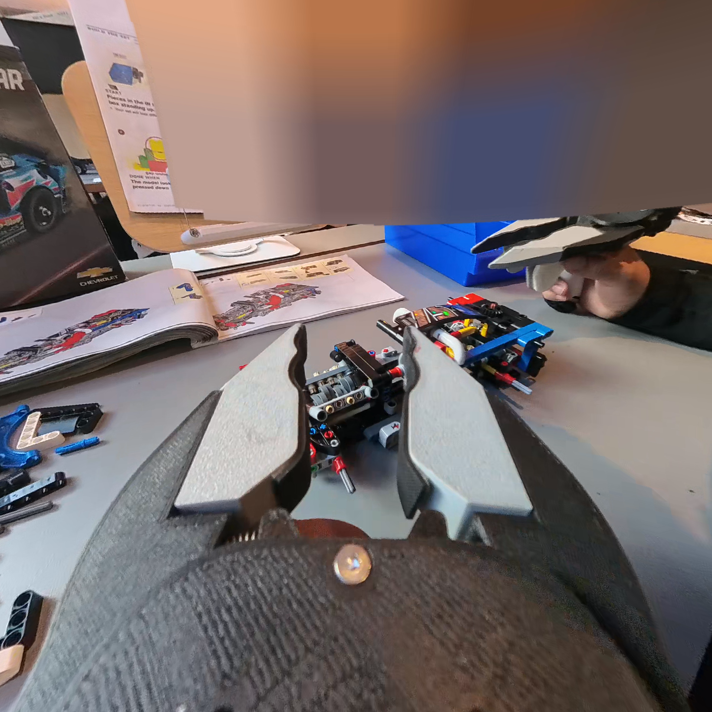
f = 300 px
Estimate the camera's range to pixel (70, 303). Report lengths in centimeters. 37.2 centimeters.
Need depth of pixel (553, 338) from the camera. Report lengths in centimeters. 33.2 centimeters.
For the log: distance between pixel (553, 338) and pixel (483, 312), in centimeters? 12.6 centimeters.
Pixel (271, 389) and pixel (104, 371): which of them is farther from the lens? Pixel (104, 371).
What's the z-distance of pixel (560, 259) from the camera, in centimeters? 29.1 centimeters.
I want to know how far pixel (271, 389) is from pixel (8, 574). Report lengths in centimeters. 19.3 centimeters.
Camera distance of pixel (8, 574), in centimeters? 15.3 centimeters.
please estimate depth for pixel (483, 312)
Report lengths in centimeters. 26.7 centimeters.
